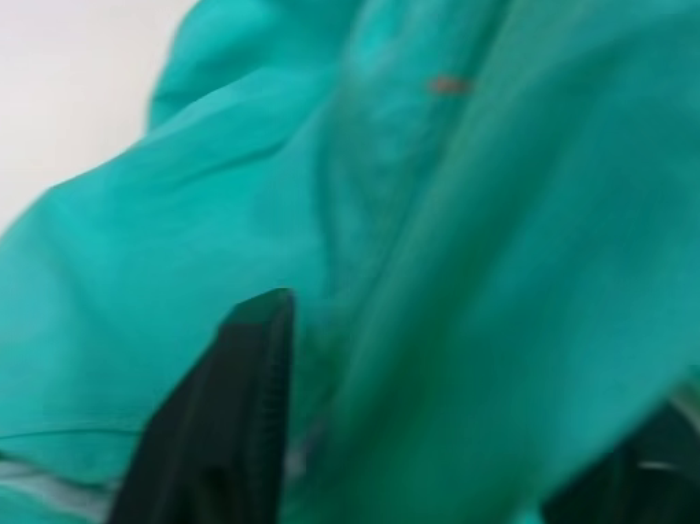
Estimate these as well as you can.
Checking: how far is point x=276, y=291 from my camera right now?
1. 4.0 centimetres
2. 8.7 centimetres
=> 2.
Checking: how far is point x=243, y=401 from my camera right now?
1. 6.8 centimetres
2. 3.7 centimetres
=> 1.
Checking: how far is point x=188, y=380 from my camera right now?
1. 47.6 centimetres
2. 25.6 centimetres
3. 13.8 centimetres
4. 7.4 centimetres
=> 4.
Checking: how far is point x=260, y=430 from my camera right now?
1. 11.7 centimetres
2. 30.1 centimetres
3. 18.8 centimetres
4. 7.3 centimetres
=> 4.
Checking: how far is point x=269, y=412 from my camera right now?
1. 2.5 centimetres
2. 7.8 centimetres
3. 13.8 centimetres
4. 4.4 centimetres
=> 2.
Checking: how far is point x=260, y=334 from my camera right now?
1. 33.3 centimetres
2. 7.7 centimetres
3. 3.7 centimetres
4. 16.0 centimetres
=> 2.
